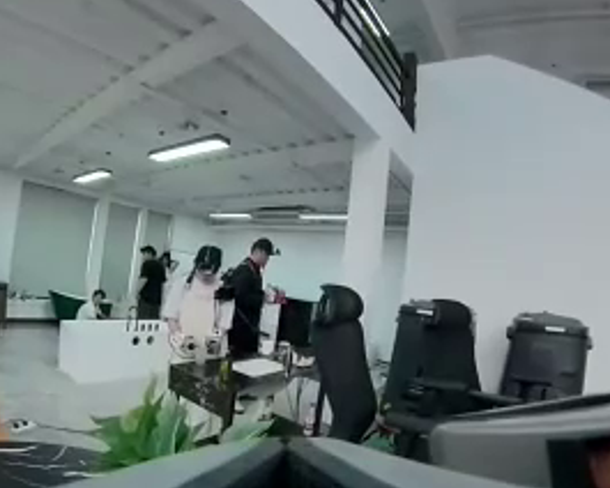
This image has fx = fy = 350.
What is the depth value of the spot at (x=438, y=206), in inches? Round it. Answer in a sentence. The spot at (x=438, y=206) appears at a camera distance of 140 in.
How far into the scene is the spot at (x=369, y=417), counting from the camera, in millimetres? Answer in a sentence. From where the picture was taken, the spot at (x=369, y=417) is about 1425 mm away.
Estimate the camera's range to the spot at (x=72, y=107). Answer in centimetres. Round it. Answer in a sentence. In camera coordinates, the spot at (x=72, y=107) has a depth of 308 cm.
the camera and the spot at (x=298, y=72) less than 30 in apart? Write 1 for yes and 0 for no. 0
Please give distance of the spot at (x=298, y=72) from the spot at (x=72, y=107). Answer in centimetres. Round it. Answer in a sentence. The segment joining the spot at (x=298, y=72) and the spot at (x=72, y=107) has a length of 259 cm.
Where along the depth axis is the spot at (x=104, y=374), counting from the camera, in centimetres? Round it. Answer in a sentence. The spot at (x=104, y=374) appears at a camera distance of 350 cm.
